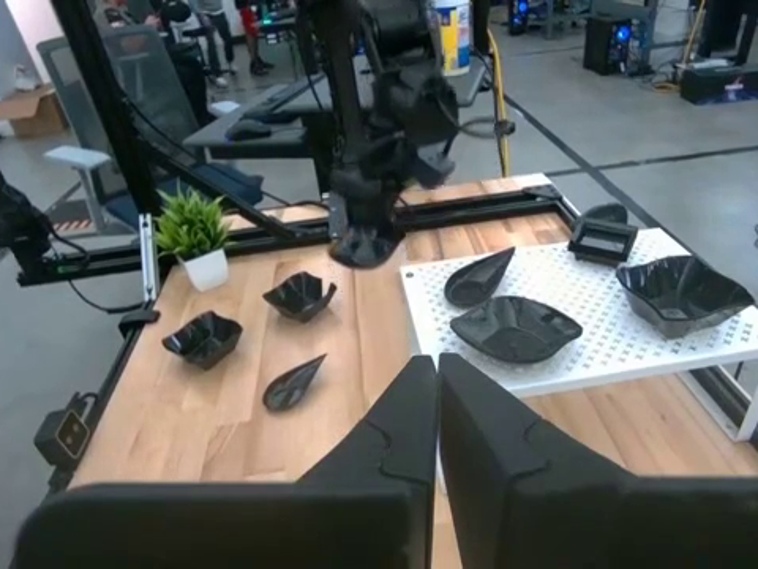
Question: I'm curious, is the small green plant wider than 140 millimetres?
Options: Yes | No
Answer: No

Question: In which horizontal direction must the small green plant be translated to be centred in the frame?
Options: right | left
Answer: right

Question: Taking the small green plant as the starting point, is the white perforated board at x=619, y=353 up or down in the frame?
Options: up | down
Answer: down

Question: For the white perforated board at x=619, y=353 to end up at the small green plant, does it shift right or left?
Options: right | left
Answer: left

